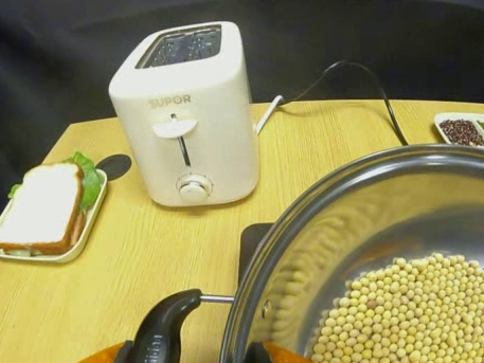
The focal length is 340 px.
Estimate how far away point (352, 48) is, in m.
0.466
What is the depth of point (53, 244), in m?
0.303
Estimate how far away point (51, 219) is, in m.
0.322
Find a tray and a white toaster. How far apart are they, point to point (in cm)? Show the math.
Tray: pixel (60, 258), depth ≈ 31.0 cm
White toaster: pixel (186, 113), depth ≈ 26.1 cm
Gap across the image ≈ 19.2 cm
Depth gap = 31.0 - 26.1 = 4.9 cm
Total distance = sqrt(gap across the image^2 + depth gap^2) = sqrt(19.2^2 + 4.9^2) = 19.8 cm
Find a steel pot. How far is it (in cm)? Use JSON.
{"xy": [431, 210], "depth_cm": 19.2}
